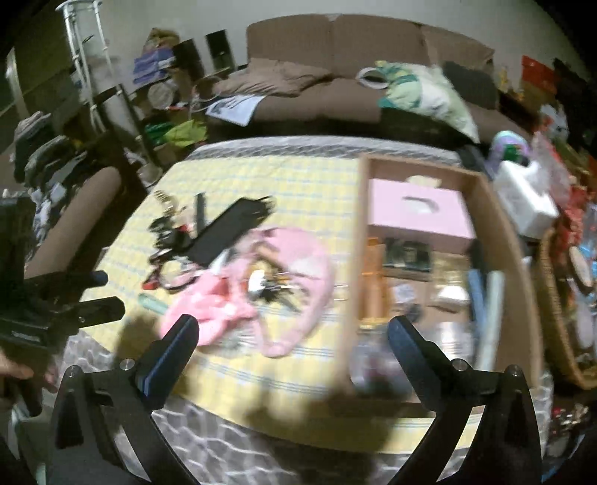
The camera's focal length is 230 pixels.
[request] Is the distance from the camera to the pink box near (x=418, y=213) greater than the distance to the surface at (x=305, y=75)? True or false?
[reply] False.
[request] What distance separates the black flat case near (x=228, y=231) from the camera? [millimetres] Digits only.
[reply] 372
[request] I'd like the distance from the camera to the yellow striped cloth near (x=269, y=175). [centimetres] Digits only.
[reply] 48.3
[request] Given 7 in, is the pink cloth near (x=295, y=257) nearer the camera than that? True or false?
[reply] False.
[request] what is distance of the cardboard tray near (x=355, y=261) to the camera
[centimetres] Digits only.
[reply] 22.3
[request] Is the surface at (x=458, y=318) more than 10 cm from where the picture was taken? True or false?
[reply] True.
